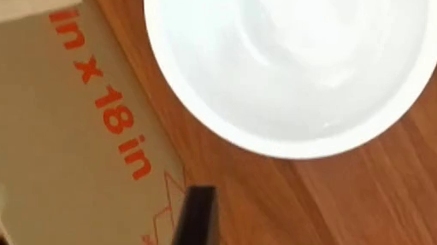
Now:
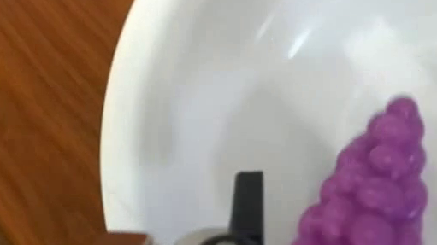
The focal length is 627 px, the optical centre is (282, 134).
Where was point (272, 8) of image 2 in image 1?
out of view
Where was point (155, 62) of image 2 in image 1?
out of view
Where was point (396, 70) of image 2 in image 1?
out of view
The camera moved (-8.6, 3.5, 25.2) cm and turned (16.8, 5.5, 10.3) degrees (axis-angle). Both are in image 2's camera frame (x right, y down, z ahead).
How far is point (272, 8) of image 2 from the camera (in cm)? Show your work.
In image 1: out of view, so can't triangulate
Depth ≈ 23.3 cm
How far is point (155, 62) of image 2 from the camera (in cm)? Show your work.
In image 1: out of view, so can't triangulate
Depth ≈ 20.7 cm
